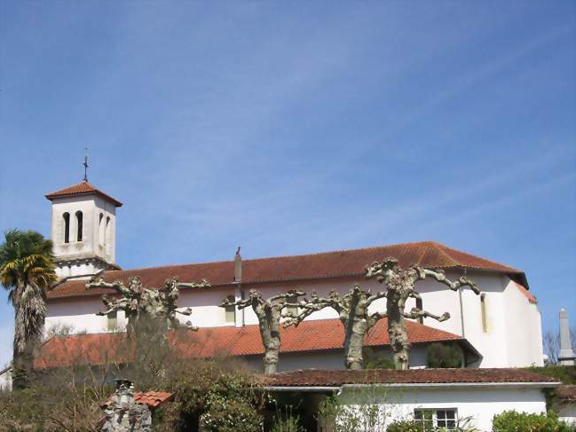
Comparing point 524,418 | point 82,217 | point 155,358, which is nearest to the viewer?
point 524,418

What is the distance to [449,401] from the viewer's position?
75.0 ft

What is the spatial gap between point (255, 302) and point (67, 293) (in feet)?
68.4

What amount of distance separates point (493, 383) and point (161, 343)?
10840mm

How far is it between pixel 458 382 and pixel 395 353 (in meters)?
6.79

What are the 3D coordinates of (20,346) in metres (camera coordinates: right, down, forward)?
(-12.44, 6.07, 39.09)

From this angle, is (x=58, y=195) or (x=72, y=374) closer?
(x=72, y=374)

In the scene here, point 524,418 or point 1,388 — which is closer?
point 524,418

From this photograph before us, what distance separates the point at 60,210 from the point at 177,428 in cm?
3768

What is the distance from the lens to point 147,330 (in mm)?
29247

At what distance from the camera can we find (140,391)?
78.0 feet

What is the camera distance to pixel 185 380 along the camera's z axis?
23326 mm

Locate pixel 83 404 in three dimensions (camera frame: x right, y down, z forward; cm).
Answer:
(-555, 514, 2283)

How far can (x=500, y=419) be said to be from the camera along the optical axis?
22.1 meters

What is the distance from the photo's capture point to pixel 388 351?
130 feet

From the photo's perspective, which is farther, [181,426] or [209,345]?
[209,345]

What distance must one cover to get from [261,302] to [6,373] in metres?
15.3

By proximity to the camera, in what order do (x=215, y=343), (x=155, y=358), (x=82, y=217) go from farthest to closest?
(x=82, y=217)
(x=215, y=343)
(x=155, y=358)

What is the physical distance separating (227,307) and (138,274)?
790 cm

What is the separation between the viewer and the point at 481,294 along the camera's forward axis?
44036 millimetres

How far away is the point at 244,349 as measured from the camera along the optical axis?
42061mm

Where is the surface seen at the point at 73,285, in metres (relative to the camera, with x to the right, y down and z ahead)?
(-13.33, 4.30, 52.12)

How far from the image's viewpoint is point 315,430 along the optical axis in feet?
79.2
